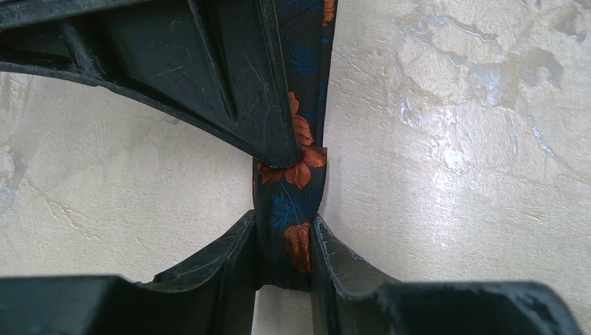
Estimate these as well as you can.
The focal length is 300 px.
The estimated depth of point (x=412, y=179) from the camera is 15.2 centimetres.
The real-world distance between point (x=488, y=153) and point (x=270, y=47) is approximately 12.1 centimetres.
The z-distance from the camera to point (x=415, y=80) is 16.2 centimetres.
The distance from the camera to point (x=133, y=45) comes out to 10.0 centimetres.
As the crow flies, point (x=133, y=45) to point (x=415, y=80) is 13.3 centimetres.
